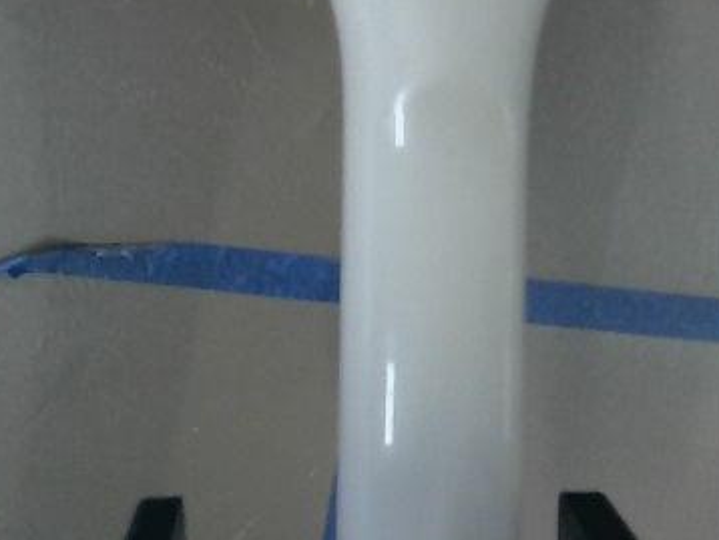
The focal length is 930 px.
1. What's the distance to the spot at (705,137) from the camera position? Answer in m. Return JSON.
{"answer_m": 0.18}
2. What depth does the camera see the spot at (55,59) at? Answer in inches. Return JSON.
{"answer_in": 6}
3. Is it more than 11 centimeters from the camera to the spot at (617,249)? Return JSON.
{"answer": true}
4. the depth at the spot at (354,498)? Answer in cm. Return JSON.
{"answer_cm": 13}
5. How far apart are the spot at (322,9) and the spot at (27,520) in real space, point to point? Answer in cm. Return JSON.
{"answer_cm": 13}
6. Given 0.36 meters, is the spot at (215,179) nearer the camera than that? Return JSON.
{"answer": true}
